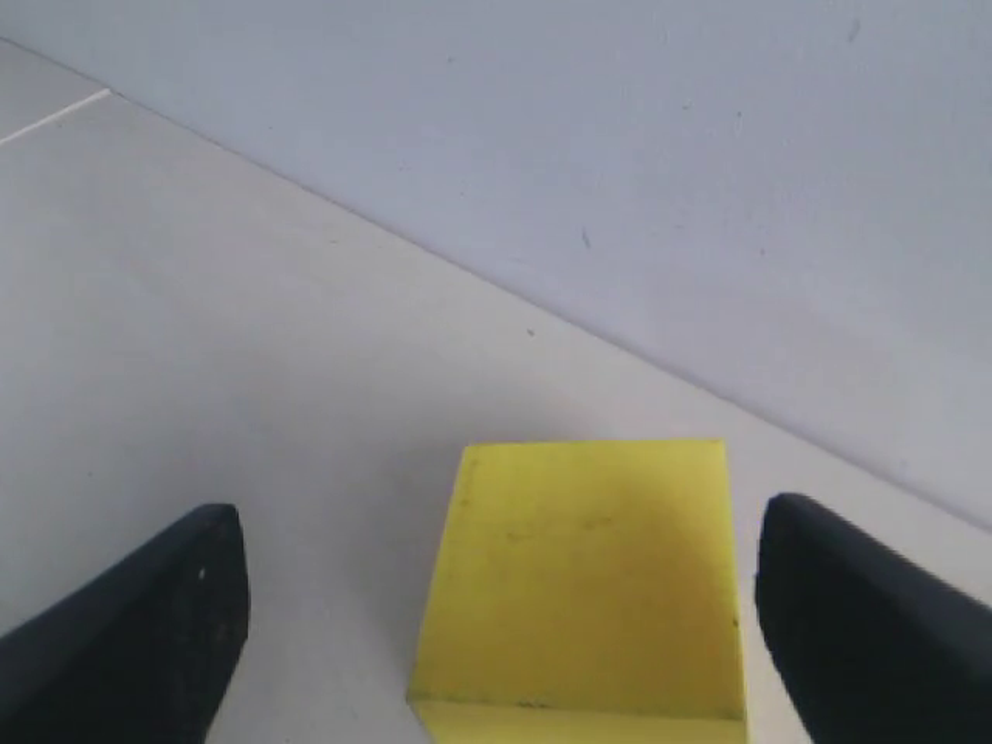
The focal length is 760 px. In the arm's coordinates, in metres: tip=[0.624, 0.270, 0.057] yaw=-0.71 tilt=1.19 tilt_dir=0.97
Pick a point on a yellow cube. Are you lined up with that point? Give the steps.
Yellow cube: pixel (580, 582)
Where the gripper would land, going straight down: (532, 622)
Offset right in the picture ~ 0.010 m
Offset up in the picture ~ 0.007 m
Picture right, in the arm's axes = (cos(yaw), sin(yaw)) = (cos(-0.71), sin(-0.71)) = (0.758, -0.652)
Picture up, in the arm's axes = (-sin(yaw), cos(yaw)) = (0.652, 0.758)
Move = offset right * picture right + offset up * picture up = 0.010 * (0.758, -0.652) + 0.007 * (0.652, 0.758) = (0.012, -0.001) m
New position = tip + move = (0.624, 0.270) + (0.012, -0.001) = (0.636, 0.269) m
Length of the move = sqrt(0.012**2 + (-0.001)**2) = 0.012 m
Lined up (within 0.02 m)? 0.012 < 0.02, so yes
